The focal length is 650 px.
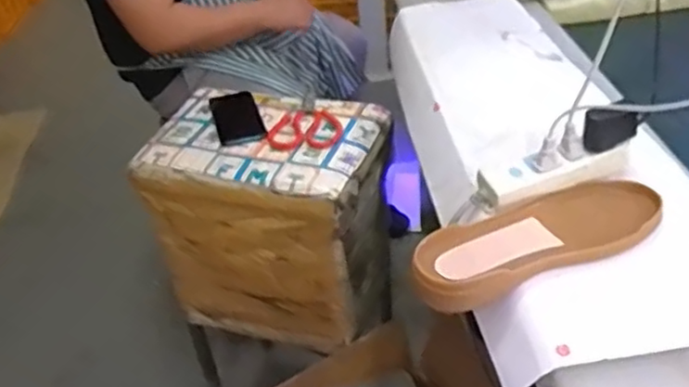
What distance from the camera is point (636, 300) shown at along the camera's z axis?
1.927ft

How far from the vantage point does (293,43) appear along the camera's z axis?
4.992 feet

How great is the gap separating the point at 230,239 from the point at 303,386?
0.280 meters

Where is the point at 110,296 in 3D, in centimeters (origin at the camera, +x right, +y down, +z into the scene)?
(-65.5, 28.9, 184.5)

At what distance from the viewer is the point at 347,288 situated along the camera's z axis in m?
1.072

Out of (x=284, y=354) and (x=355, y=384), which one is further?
(x=284, y=354)

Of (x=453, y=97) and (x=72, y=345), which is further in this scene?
(x=72, y=345)

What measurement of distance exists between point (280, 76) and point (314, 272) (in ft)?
2.015

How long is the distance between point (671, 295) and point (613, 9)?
69.7 cm

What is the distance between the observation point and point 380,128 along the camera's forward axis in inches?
41.19

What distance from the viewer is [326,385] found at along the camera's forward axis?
43.96 inches

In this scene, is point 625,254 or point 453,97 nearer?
point 625,254

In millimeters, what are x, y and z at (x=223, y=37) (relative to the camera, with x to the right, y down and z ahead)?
(-260, -333, 1400)

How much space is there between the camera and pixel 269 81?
4.916 ft

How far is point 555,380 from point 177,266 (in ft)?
2.584

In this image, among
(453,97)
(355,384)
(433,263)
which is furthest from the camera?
(355,384)

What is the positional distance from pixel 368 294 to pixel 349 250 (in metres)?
0.202

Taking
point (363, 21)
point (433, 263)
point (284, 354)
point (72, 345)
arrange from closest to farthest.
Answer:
1. point (433, 263)
2. point (284, 354)
3. point (72, 345)
4. point (363, 21)

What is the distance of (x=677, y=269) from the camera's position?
2.010 ft

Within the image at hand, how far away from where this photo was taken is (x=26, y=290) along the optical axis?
6.452ft

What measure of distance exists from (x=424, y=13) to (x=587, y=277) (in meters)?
0.665

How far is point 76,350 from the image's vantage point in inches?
70.45

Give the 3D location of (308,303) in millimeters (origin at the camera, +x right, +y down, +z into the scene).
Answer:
(-61, 186, 1097)
